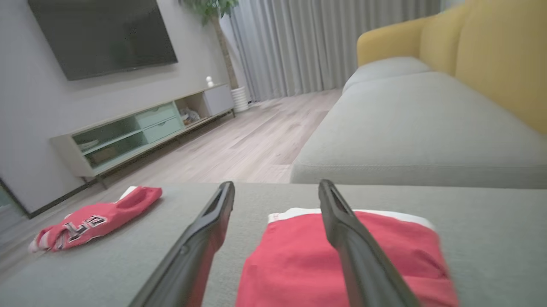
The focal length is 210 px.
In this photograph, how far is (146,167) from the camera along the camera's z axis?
1989 mm

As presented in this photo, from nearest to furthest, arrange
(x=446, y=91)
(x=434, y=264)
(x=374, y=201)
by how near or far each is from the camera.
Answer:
(x=434, y=264) < (x=374, y=201) < (x=446, y=91)

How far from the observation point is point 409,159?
442mm

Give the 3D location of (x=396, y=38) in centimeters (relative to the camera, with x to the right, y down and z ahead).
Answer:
(124.8, -135.2, 209.1)

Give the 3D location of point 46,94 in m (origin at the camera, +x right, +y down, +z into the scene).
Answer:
(-1.824, -0.615, 1.600)

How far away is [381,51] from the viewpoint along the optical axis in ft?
7.279

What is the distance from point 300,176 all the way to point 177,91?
8.754ft

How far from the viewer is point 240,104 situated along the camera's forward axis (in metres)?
3.319

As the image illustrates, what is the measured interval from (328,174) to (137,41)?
8.547ft

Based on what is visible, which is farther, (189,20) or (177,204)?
(189,20)

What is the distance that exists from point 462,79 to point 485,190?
1081 millimetres

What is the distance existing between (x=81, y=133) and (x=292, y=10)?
10.292ft

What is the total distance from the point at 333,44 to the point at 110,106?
2984 millimetres

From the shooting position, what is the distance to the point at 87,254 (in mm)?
347

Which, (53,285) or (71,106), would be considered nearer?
(53,285)

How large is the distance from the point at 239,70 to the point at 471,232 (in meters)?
4.075

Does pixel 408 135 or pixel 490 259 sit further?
pixel 408 135

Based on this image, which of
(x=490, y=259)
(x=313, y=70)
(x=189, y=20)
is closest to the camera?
(x=490, y=259)

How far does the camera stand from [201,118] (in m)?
2.771

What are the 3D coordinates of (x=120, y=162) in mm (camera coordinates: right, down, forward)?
(-1314, -72, 1780)

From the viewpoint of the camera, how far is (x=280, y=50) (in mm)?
3435

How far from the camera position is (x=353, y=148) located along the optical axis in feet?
1.707

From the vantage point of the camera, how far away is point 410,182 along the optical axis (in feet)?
1.420
